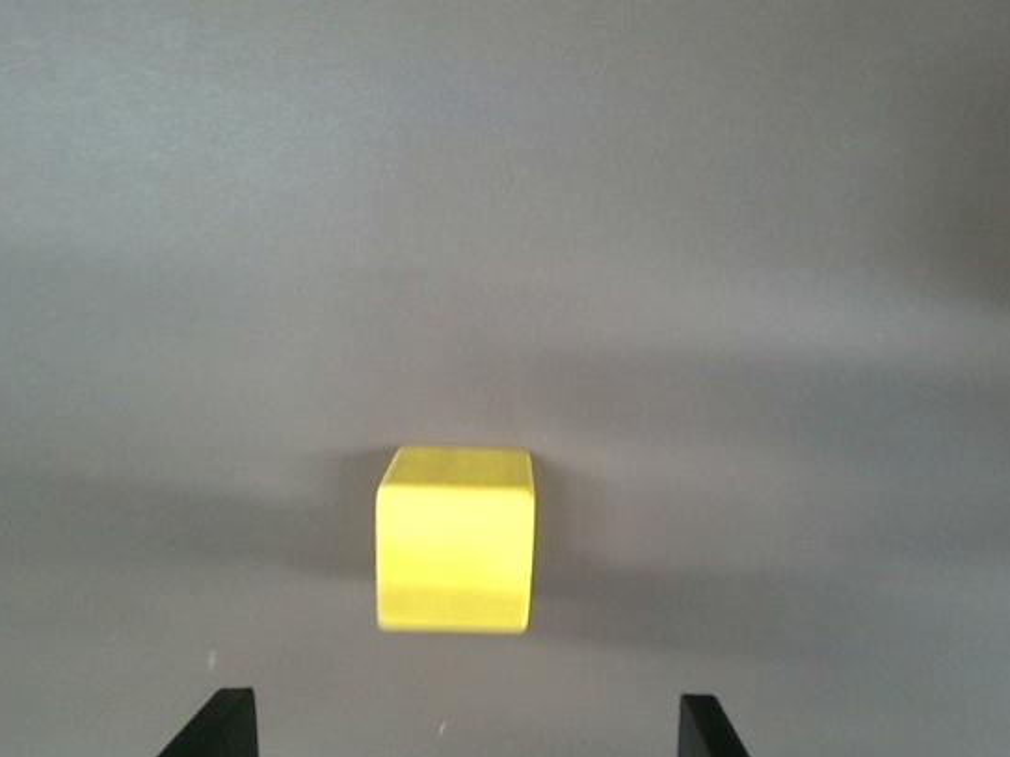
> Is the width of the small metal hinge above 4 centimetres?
I can't find the small metal hinge in this picture.
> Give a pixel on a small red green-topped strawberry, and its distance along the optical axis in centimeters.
I can't find the small red green-topped strawberry in this picture.
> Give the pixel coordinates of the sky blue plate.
I can't see the sky blue plate here.
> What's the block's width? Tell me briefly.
5.1 centimetres or so.
